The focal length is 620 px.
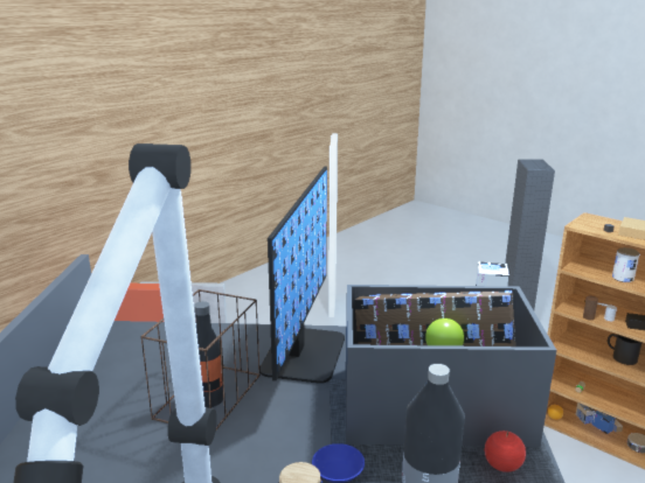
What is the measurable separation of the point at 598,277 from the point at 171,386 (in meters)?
1.623

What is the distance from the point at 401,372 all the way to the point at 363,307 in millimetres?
215

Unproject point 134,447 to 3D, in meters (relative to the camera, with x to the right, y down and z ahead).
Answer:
(-0.363, 0.399, 1.214)

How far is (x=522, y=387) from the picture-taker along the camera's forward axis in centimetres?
115.3

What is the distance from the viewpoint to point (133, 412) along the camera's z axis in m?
1.314

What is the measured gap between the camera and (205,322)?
49.89 inches

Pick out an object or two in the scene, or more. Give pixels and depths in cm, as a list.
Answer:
- monitor [299, 291]: 139.0 cm
- bottle [431, 453]: 91.0 cm

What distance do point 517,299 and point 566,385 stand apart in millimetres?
1390

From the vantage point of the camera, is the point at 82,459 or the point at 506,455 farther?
the point at 82,459

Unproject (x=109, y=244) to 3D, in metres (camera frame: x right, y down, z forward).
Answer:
(-0.254, 0.004, 0.751)

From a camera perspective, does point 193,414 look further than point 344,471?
No

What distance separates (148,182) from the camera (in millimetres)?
792

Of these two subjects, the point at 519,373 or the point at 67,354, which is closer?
the point at 67,354

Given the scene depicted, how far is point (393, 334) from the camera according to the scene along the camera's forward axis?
51.52 inches

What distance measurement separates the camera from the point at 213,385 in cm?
131.0

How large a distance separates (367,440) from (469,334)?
0.954 feet

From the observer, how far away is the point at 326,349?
151.5 cm

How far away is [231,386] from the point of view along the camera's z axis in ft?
4.581
